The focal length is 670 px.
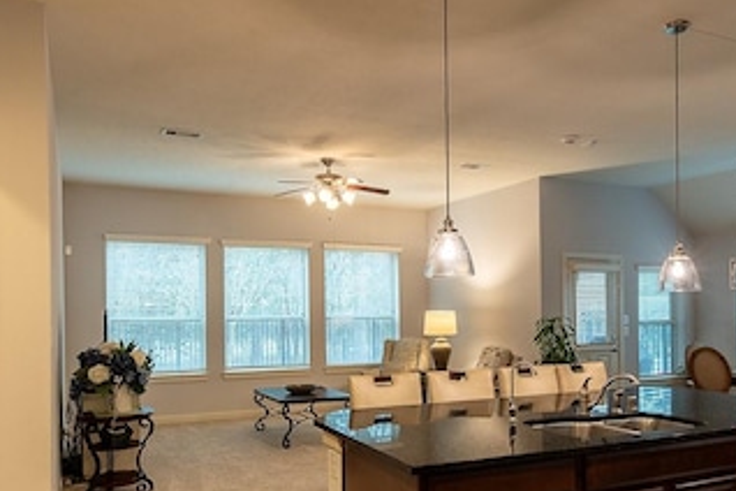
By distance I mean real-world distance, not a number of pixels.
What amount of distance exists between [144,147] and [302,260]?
330cm

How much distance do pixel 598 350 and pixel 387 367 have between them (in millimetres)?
2715

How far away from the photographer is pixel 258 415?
28.2 feet

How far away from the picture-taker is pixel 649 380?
27.9 feet

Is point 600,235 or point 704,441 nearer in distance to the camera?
point 704,441

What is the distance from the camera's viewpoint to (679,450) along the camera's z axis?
2.64m

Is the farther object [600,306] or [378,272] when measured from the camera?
[378,272]

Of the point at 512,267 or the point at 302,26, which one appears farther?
the point at 512,267

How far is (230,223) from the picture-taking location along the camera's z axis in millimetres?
8820

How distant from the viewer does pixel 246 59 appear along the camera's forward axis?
414 cm

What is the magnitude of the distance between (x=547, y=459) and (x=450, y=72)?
8.76 feet

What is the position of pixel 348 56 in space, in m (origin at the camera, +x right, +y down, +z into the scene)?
(-0.10, -1.11, 4.07)

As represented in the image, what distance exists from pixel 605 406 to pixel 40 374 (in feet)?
9.49

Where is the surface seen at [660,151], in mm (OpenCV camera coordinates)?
(2843, -896, 6355)

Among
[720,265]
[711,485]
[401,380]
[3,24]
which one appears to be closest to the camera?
[711,485]

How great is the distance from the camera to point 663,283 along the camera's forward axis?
159 inches

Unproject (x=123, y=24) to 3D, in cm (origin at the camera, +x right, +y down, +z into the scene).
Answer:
(-126, -114, 368)

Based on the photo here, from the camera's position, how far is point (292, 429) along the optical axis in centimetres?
746

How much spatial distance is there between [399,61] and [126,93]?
6.45 ft

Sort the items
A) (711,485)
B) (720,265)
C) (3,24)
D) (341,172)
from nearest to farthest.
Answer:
1. (711,485)
2. (3,24)
3. (341,172)
4. (720,265)

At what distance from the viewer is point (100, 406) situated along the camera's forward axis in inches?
205

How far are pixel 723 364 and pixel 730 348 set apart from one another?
10.5 feet

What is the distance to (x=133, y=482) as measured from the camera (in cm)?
531
